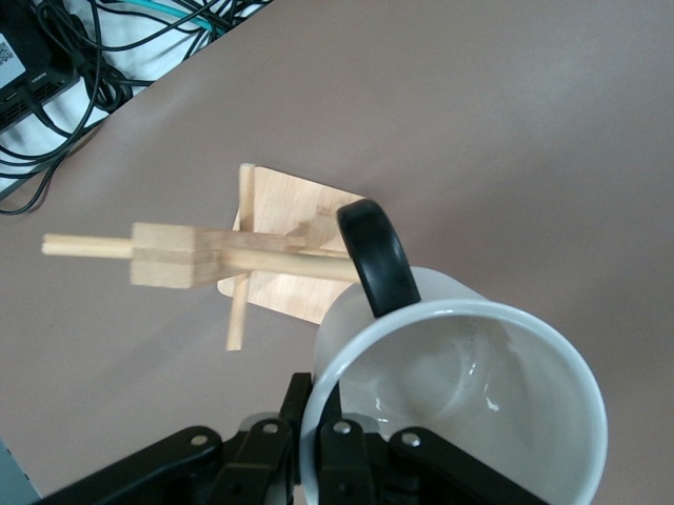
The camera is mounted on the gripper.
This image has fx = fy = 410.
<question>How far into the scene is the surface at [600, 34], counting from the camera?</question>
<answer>47.2 cm</answer>
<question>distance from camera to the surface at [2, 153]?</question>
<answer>50.9 cm</answer>
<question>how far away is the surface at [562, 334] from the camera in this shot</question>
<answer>48.9 cm</answer>
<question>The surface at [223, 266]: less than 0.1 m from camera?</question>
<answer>No</answer>
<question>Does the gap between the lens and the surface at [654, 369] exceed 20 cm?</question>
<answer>Yes</answer>
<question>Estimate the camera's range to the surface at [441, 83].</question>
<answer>48.3 cm</answer>
